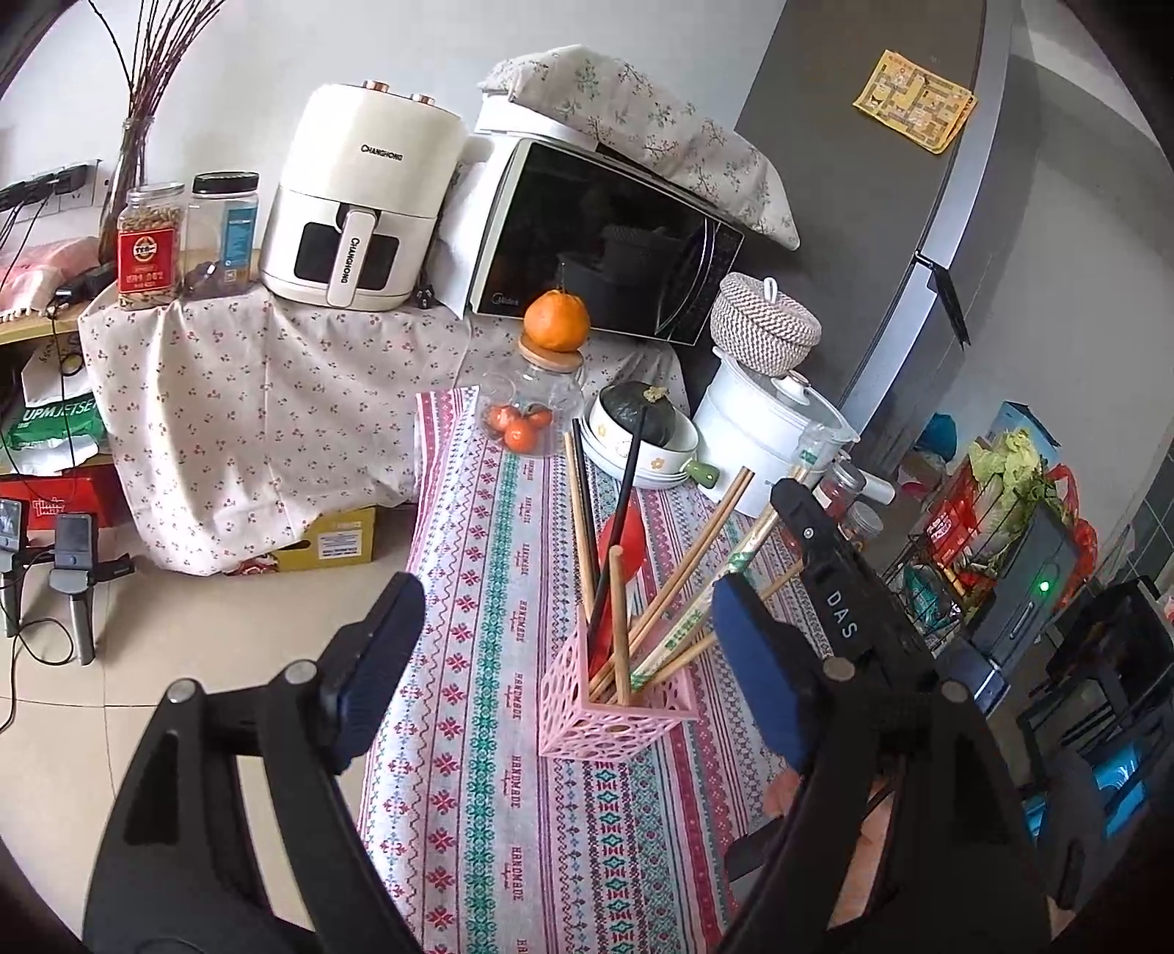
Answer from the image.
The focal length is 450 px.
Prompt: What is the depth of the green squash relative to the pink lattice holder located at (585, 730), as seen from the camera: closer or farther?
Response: farther

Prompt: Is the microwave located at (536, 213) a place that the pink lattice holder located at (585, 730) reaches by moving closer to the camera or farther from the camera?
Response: farther

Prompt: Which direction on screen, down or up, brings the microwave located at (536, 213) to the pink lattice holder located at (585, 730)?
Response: down

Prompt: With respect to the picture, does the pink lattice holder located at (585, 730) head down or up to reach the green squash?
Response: up

